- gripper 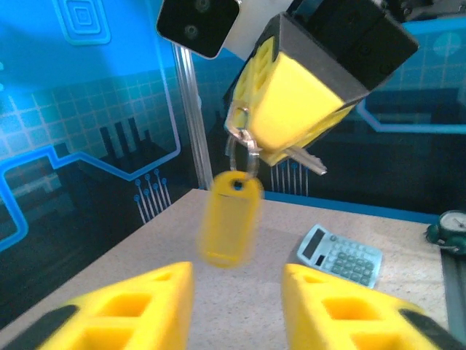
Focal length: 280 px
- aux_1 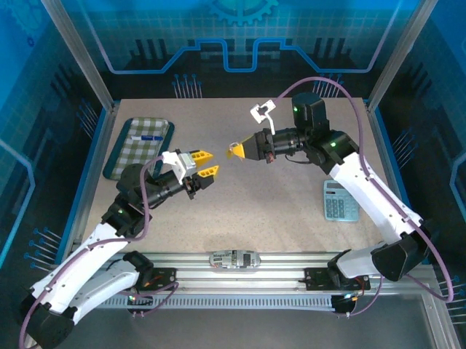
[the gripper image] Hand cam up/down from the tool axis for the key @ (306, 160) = Up.
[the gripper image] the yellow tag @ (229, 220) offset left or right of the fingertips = 0.4 cm to the left.
